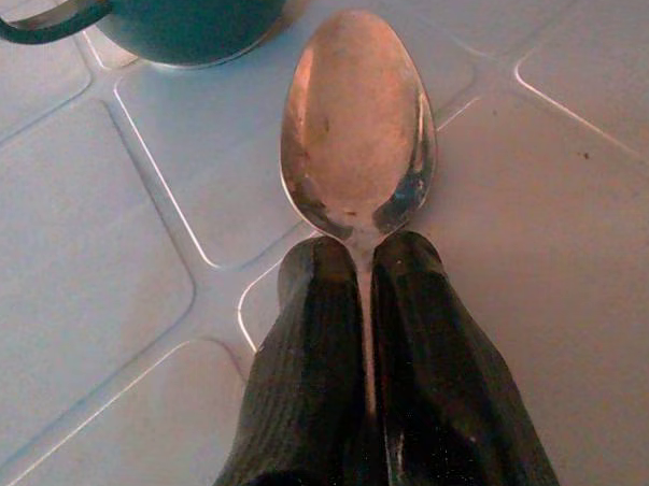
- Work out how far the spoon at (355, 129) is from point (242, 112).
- 53 mm
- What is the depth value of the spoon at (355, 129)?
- I'd estimate 112 mm.
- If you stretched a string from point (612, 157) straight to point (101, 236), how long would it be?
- Roughly 148 mm in a straight line.
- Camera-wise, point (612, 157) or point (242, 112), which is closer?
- The nearer one is point (612, 157).
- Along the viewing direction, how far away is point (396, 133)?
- Looks like 112 mm.
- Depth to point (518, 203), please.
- Estimated at 115 mm.
